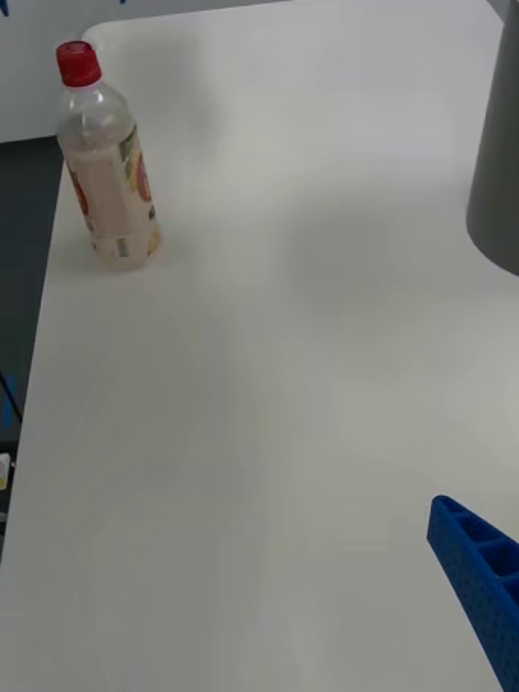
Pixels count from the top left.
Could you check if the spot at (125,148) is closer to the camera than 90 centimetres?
Yes.

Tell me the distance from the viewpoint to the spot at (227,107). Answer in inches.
27.8 inches.

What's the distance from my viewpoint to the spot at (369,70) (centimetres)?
74.6 centimetres.

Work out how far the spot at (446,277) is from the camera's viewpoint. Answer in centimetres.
54.5 centimetres.

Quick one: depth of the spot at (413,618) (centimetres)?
37.8 centimetres.

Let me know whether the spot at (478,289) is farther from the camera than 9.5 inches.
Yes.

